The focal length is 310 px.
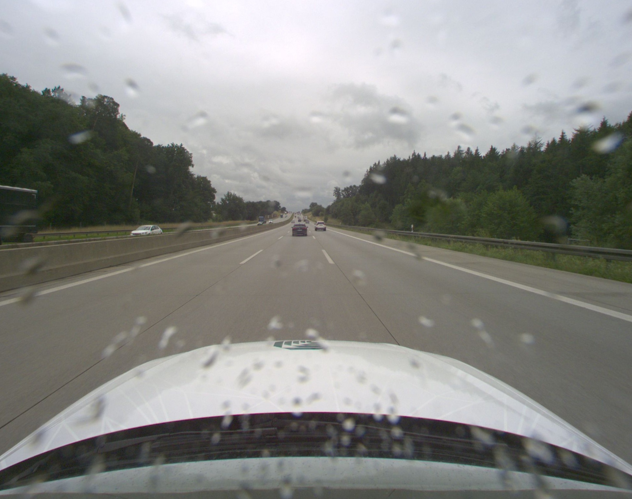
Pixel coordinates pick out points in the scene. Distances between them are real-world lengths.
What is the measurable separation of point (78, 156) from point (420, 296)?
72657 millimetres

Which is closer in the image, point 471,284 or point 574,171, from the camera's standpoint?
point 471,284

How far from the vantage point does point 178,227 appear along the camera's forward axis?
69.8 metres

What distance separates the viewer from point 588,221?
30.6 meters

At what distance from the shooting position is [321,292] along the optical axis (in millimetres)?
7060

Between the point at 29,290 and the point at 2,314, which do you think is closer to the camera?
the point at 2,314

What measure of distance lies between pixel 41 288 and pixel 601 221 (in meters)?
43.2

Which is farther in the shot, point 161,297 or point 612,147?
point 612,147

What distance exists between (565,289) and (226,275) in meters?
8.42

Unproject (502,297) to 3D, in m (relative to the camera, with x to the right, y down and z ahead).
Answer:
(3.66, 0.91, 6.64)

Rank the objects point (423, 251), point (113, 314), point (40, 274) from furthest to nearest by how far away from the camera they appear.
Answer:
point (423, 251) > point (40, 274) > point (113, 314)

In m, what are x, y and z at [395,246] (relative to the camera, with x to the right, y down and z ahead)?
(4.86, -0.27, 20.09)

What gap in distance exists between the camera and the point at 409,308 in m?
5.78

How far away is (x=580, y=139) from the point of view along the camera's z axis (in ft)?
206

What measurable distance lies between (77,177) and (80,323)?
65.5 metres

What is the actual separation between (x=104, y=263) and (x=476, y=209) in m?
49.8

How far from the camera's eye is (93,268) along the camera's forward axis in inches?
417

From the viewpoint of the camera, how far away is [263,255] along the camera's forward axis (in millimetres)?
14897

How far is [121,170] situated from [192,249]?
72.6 m

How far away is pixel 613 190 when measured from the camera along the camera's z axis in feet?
104

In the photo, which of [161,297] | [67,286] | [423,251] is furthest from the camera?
[423,251]

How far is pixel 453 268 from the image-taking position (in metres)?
10.8

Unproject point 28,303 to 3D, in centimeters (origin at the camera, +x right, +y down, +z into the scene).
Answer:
(-577, 107, 601)
